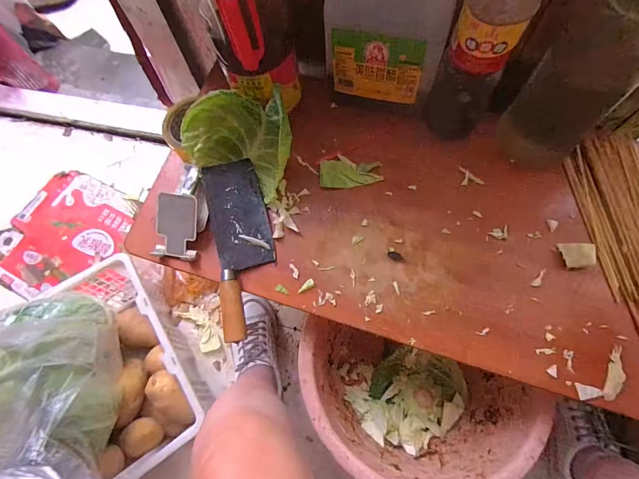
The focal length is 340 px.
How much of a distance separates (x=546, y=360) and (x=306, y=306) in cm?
31.5

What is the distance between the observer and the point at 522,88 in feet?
1.606

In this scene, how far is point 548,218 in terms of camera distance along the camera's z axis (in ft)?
1.603

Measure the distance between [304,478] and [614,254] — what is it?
48.1 cm

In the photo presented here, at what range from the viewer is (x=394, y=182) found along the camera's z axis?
52.8cm

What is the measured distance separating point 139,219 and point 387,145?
1.340 feet

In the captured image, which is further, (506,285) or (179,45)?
(179,45)

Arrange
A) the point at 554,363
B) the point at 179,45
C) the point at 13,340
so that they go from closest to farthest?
the point at 554,363
the point at 13,340
the point at 179,45

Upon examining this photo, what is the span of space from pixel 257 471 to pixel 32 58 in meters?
1.524

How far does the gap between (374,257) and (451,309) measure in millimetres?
125

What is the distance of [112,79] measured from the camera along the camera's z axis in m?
1.218

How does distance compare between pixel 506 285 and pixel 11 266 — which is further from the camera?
pixel 11 266

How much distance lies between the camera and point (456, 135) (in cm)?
52.7

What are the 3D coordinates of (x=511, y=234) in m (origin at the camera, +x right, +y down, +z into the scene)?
(0.272, -0.007, 0.487)

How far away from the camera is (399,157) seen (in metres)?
0.538

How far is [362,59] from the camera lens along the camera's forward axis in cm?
47.6

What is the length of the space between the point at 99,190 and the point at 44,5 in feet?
3.828

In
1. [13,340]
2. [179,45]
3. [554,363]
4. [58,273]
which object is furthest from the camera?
[58,273]

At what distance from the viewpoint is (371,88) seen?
0.516m

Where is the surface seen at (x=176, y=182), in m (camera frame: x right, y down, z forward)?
(-0.231, -0.091, 0.553)

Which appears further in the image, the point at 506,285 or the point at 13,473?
the point at 506,285

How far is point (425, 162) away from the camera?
527 millimetres

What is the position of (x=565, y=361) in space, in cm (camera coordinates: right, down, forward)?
(31.0, 15.4, 43.3)
